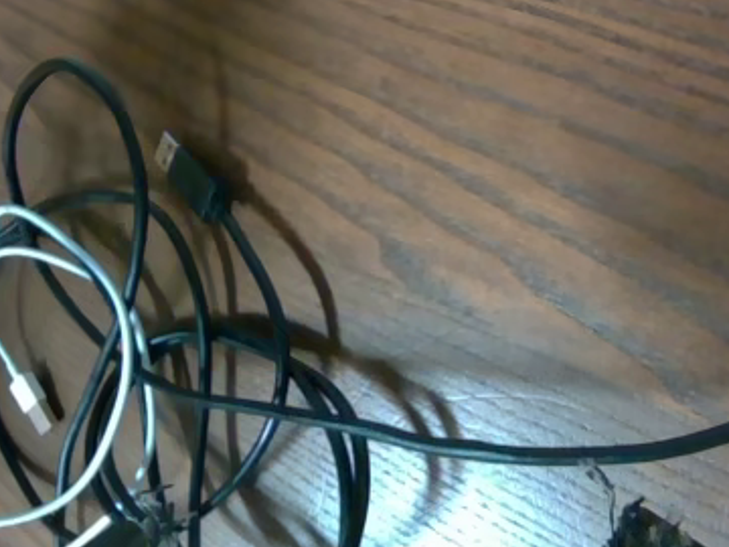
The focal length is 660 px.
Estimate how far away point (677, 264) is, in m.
0.18
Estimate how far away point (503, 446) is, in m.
0.20
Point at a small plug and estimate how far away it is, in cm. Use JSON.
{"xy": [27, 389], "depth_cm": 28.3}
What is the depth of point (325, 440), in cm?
22.8
